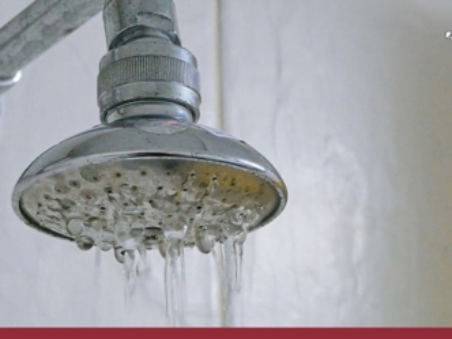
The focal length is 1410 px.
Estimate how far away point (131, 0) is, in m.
0.477
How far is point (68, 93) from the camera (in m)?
0.652
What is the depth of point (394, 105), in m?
0.754
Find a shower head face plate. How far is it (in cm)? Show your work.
Pixel: (149, 187)
Edge pixels: (15, 189), (282, 184)
Size in the image = √((282 − 15)² + (189 − 184)²) = 267 px
Real size ≈ 8.5 cm
Distance from the camera = focal length × real size ÷ size in the image = 1410 × 8.5 ÷ 267 = 44.9 cm
